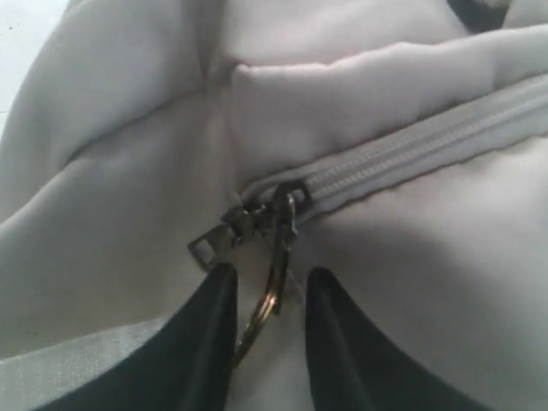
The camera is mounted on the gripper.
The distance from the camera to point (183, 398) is 0.06 m.
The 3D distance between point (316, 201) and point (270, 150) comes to 0.02 m.
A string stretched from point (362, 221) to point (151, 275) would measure 0.07 m.
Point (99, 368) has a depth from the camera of 0.13 m.
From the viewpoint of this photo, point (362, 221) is 0.12 m away.
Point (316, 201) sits 0.12 m from the camera.
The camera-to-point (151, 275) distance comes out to 0.14 m.
